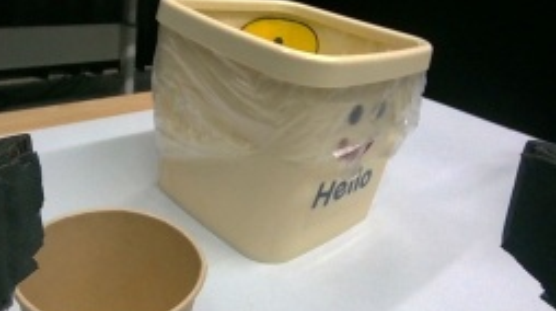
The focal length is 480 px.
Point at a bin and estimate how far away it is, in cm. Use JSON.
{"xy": [287, 104], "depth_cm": 27.0}
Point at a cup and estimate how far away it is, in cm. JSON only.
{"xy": [106, 296], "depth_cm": 23.1}
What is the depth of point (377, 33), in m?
0.376
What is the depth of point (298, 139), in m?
0.278
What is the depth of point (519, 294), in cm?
32.9
